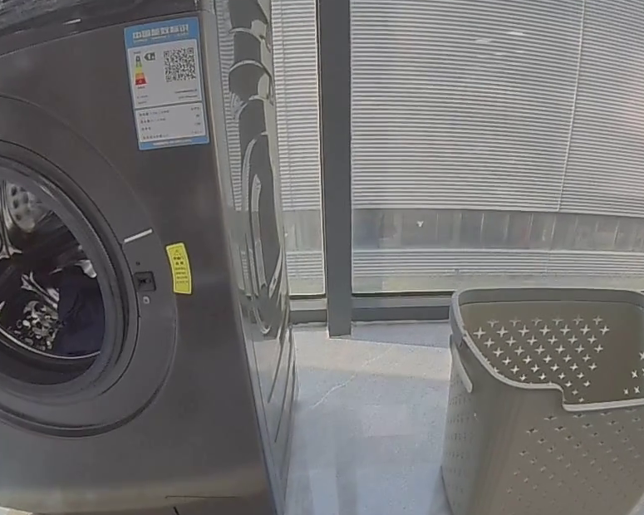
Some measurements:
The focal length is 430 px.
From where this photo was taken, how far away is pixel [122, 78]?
~0.365 metres
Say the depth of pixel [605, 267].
~1.241 metres
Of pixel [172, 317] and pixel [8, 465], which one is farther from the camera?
Pixel [8, 465]
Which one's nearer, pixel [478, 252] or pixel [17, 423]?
Pixel [17, 423]
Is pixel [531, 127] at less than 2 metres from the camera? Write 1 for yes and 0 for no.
1
